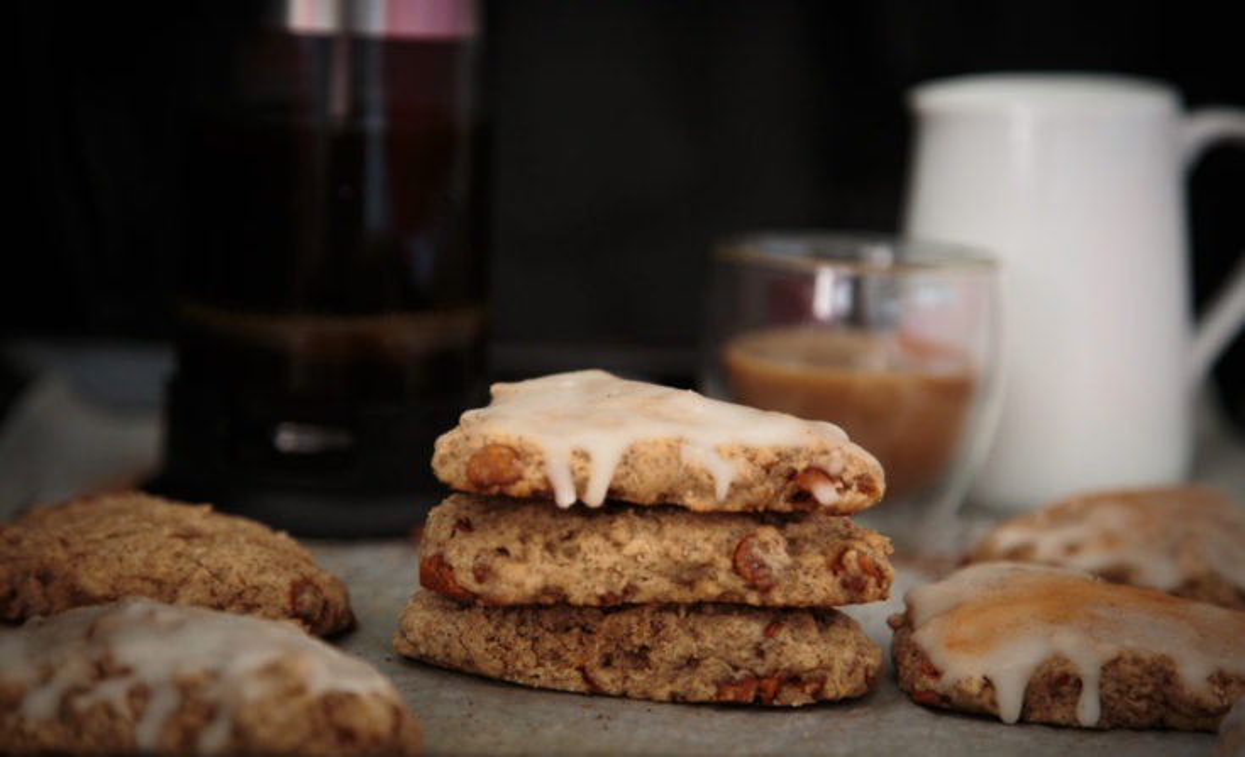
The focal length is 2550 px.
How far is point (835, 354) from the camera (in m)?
0.642
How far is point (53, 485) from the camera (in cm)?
68.8
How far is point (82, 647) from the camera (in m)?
0.466
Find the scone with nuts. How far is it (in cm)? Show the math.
Position in the image: (649, 547)
Opposite edges: (426, 527), (890, 571)
Apparent span = √((890 - 426)² + (571 - 527)²) = 466 px
True span ≈ 9.2 cm
Distance from the camera = focal length × true span / apparent span = 2550 × 9.2 / 466 = 50.3 cm
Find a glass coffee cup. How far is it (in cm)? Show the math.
Position in the image: (864, 354)
Opposite edges: (725, 239), (979, 456)
Apparent span = √((979 - 725)² + (456 - 239)²) = 334 px
True span ≈ 8.5 cm
Distance from the camera = focal length × true span / apparent span = 2550 × 8.5 / 334 = 64.9 cm
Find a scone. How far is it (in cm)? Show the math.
Position in the image: (649, 649)
Opposite edges: (398, 635), (879, 663)
Apparent span = √((879 - 398)² + (663 - 635)²) = 482 px
True span ≈ 9.6 cm
Distance from the camera = focal length × true span / apparent span = 2550 × 9.6 / 482 = 50.8 cm
